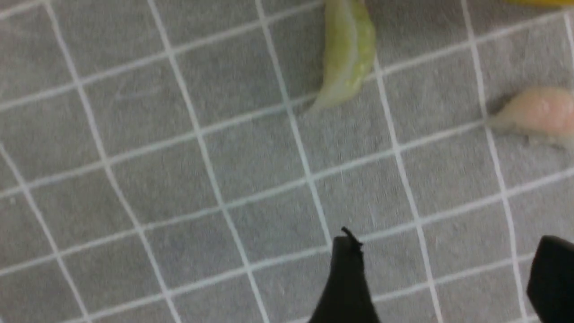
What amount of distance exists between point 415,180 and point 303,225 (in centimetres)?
6.5

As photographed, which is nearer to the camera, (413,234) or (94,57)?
(94,57)

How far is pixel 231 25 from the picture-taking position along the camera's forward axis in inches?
7.79

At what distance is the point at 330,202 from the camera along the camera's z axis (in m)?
0.217

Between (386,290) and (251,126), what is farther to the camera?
(386,290)

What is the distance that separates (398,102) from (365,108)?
17 millimetres

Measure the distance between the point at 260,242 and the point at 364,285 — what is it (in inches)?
5.29

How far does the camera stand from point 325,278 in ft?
0.744

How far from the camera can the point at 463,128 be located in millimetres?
211

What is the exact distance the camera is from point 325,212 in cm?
21.8

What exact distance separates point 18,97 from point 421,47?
0.663 feet

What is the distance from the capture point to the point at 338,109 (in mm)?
207

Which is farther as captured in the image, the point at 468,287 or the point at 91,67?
the point at 468,287

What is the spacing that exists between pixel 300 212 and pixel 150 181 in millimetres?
81

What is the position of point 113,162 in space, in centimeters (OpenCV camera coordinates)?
(-9.1, -0.2, 21.0)

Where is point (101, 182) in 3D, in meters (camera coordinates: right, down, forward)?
(-0.098, 0.008, 0.212)

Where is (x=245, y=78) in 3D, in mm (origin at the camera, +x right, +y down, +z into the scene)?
(-22, -44, 203)

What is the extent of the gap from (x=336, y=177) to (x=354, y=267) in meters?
0.118

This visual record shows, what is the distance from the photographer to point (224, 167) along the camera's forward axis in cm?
21.2

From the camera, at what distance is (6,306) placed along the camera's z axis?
227 mm

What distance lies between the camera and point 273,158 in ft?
0.694
